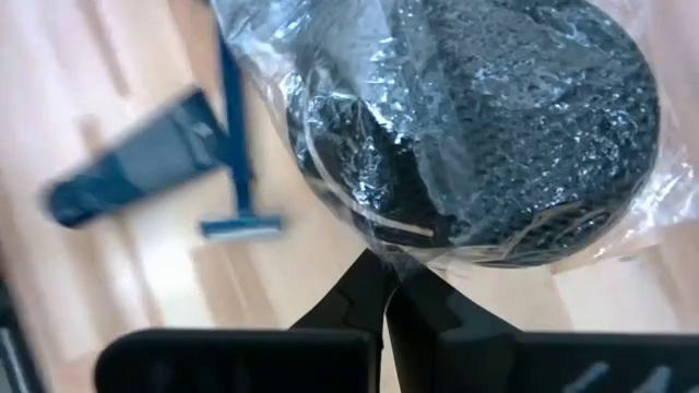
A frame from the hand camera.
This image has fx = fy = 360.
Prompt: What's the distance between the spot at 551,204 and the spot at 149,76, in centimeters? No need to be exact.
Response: 22

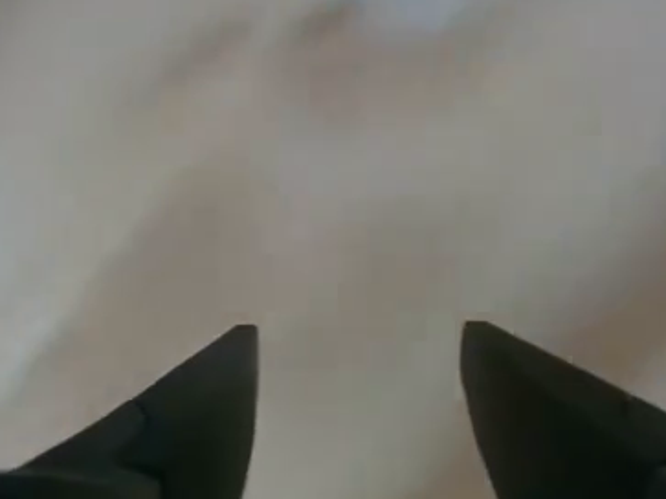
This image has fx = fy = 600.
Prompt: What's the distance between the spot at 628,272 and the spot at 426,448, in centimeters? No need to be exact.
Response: 7

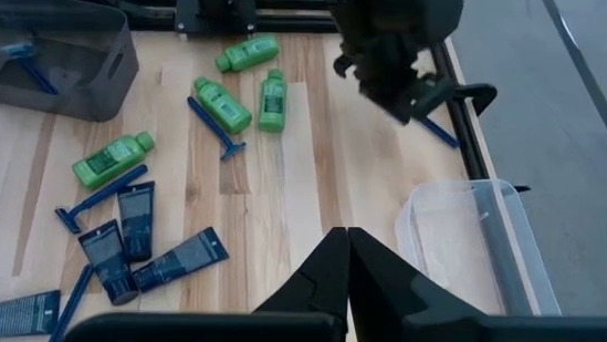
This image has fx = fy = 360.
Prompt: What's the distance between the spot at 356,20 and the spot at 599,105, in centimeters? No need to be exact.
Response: 213

